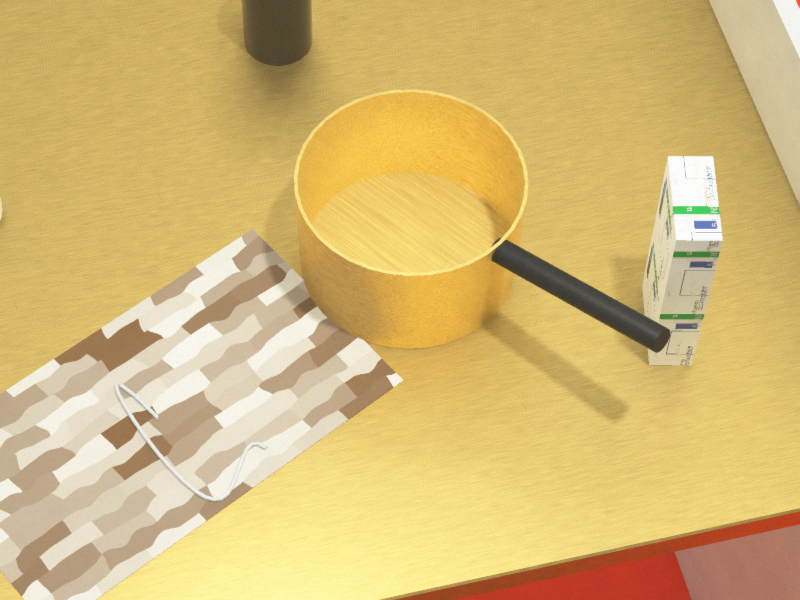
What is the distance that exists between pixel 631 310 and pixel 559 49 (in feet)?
1.386

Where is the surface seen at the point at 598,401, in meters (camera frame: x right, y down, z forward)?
(0.171, 0.087, 1.802)

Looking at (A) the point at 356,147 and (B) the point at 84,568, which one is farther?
(A) the point at 356,147

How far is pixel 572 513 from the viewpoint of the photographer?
1740 millimetres

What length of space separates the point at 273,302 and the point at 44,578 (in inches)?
12.76

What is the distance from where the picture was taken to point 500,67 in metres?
2.012

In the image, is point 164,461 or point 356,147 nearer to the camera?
point 164,461

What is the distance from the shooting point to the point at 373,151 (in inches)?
74.76

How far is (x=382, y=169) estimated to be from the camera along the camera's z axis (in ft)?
6.310

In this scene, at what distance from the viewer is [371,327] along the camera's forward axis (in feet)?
5.936

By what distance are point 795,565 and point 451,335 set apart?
534mm

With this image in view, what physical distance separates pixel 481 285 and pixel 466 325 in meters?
0.055

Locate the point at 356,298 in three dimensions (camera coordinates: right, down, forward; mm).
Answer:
(-37, -1, 1781)

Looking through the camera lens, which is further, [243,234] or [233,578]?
[243,234]

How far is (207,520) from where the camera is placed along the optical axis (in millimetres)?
1730

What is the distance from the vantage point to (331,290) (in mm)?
1799

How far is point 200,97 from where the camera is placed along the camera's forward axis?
1.984 metres

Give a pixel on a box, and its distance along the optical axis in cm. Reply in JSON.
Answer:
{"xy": [682, 256], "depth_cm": 168.9}
